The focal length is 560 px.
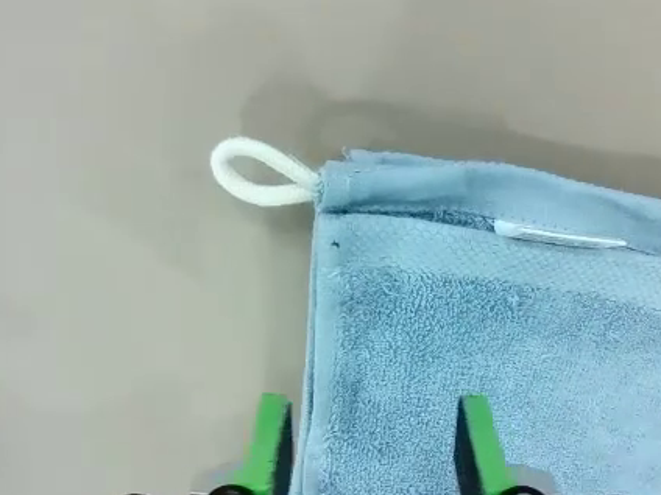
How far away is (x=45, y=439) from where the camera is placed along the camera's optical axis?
23.8cm

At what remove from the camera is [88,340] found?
0.211 meters

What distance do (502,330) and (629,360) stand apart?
4.7 cm

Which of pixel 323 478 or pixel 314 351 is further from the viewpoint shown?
pixel 323 478

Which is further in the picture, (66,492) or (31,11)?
(66,492)

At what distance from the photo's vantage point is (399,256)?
6.11 inches

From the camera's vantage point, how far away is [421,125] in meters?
0.169

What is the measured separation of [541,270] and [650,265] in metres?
0.037

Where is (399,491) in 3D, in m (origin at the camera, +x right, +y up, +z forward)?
(0.024, -0.087, 0.189)

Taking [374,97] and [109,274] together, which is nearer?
[374,97]

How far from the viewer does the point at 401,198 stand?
153 millimetres

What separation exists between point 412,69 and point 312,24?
3.3 centimetres

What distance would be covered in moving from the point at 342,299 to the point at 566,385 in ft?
0.252

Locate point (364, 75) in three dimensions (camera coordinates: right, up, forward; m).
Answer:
(0.010, 0.052, 0.165)

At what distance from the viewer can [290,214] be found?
0.604 feet

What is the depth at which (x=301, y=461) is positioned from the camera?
0.621ft

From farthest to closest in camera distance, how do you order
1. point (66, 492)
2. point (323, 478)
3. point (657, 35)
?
point (66, 492) → point (323, 478) → point (657, 35)

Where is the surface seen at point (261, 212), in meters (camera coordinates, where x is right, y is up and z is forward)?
(-0.023, 0.011, 0.185)

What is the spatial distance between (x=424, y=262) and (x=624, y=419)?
0.094 metres

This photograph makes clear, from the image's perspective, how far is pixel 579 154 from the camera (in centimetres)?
16.8

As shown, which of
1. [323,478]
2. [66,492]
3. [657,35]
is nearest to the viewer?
[657,35]

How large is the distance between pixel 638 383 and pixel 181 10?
19.0 centimetres

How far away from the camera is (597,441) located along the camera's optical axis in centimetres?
17.4
